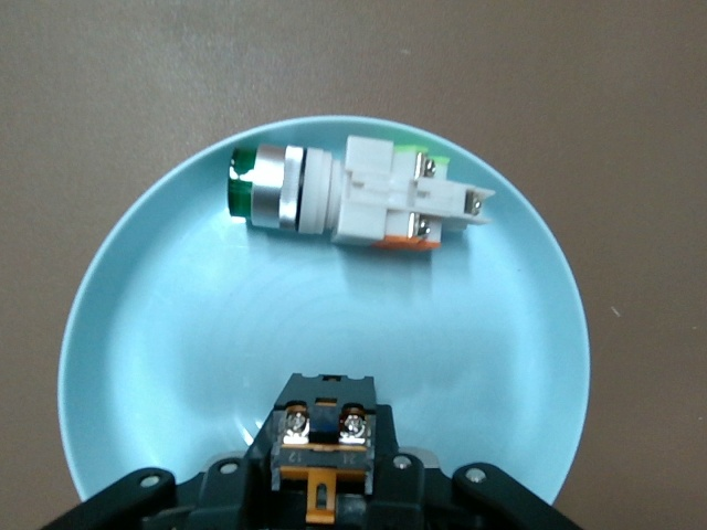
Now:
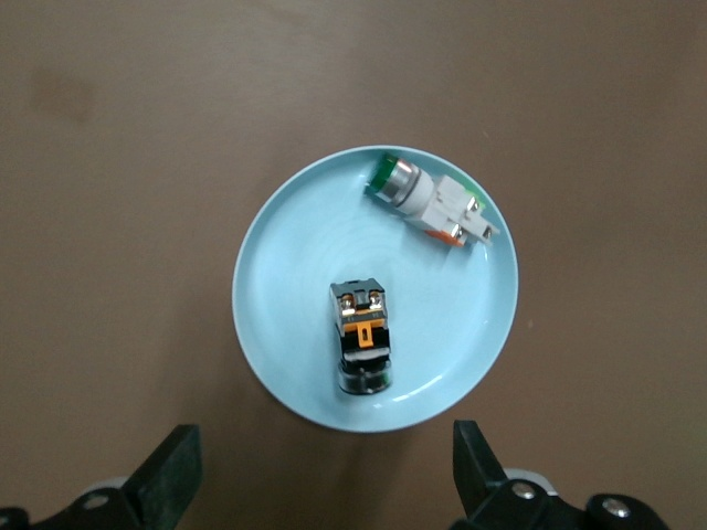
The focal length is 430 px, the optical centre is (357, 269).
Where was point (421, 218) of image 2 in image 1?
[338, 230]
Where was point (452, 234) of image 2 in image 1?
[409, 234]
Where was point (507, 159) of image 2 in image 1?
[457, 75]
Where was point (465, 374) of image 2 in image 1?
[548, 444]
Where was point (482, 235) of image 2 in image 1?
[464, 212]
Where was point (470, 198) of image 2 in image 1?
[413, 158]
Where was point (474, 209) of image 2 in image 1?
[429, 173]
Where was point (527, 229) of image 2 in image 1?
[541, 168]
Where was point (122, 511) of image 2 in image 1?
on the gripper
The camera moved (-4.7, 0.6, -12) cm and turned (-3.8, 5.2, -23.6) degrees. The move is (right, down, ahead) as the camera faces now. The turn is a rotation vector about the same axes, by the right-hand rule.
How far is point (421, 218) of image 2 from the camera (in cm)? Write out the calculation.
Match in image 1: (338, 230)
Lens distortion: small
Without the rotation = (338, 230) rotated by (3.8, -5.2, 23.6) degrees = (323, 189)
Parallax in x = 323 - 421 = -98 px
Pixels from centre = 323 - 357 = -34 px
Depth = (focal length * move right - pixels from centre * move ahead) / parallax = (430 * (-4.7) - (-34) * (-12)) / (-98) = (-2021 - 408) / (-98) = -2429 / (-98) = 24.8 cm
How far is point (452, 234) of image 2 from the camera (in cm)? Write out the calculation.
Match in image 1: (409, 234)
Lens distortion: small
Without the rotation = (409, 234) rotated by (3.8, -5.2, 23.6) degrees = (386, 222)
Parallax in x = 386 - 452 = -66 px
Pixels from centre = 386 - 357 = 29 px
Depth = (focal length * move right - pixels from centre * move ahead) / parallax = (430 * (-4.7) - 29 * (-12)) / (-66) = (-2021 - (-348)) / (-66) = -1673 / (-66) = 25.3 cm
